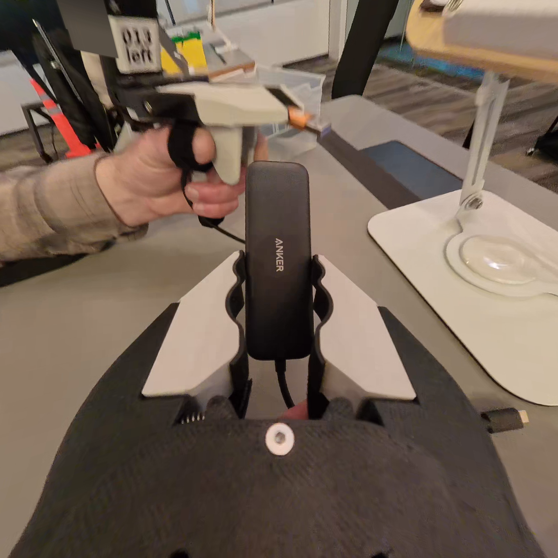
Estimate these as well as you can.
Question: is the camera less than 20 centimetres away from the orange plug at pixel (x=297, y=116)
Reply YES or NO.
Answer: YES

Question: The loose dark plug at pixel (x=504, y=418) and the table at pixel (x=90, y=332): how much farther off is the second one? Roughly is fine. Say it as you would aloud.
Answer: ten centimetres

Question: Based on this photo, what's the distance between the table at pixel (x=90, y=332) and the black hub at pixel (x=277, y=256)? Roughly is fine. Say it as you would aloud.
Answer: twenty-four centimetres

